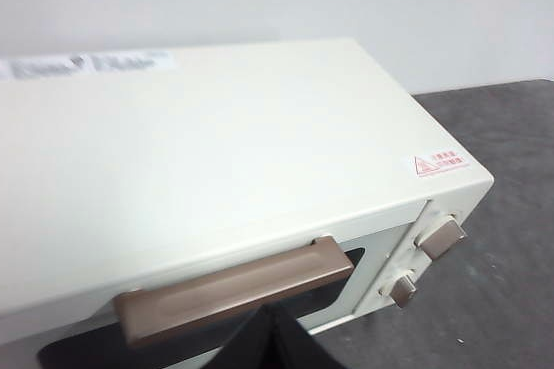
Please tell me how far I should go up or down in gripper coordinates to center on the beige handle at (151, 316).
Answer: down by 5.3 cm
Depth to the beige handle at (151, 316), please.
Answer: 23.2 cm
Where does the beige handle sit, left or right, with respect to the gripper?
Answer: left
